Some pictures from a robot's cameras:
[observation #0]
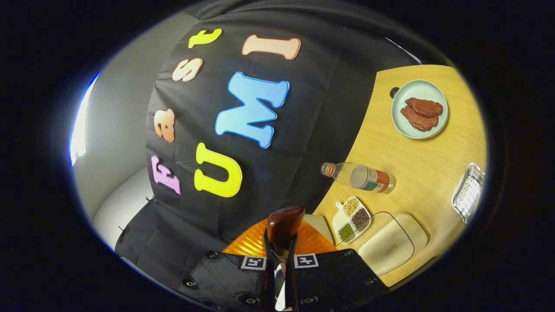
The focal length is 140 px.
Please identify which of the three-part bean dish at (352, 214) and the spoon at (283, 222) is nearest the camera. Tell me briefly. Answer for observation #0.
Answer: The spoon is nearer the lens.
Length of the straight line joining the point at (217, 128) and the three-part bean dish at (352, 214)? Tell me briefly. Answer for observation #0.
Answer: It's about 73.4 cm.
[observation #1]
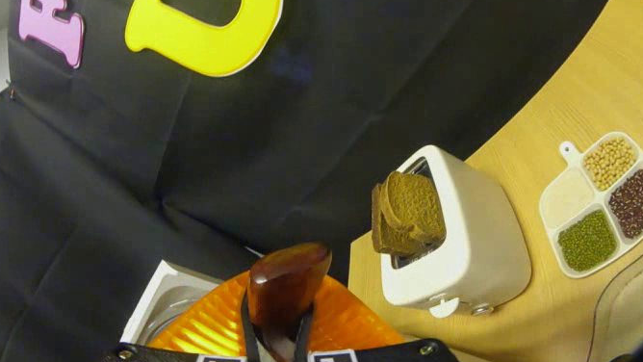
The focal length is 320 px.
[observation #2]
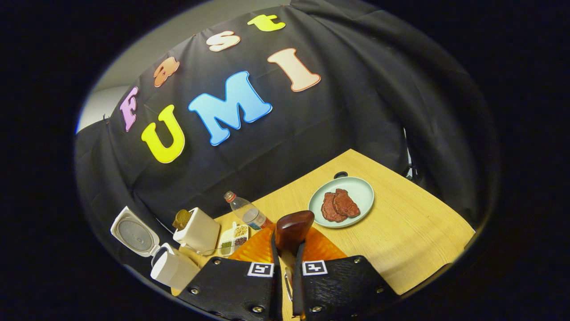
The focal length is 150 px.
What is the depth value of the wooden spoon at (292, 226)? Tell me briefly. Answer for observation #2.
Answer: That's 8.7 cm.
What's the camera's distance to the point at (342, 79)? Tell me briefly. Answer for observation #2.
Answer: It's roughly 55.2 cm from the lens.
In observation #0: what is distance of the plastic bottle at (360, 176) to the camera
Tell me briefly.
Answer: The depth is 28.9 cm.
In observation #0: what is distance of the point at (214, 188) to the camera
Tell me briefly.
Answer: Close to 72.5 cm.
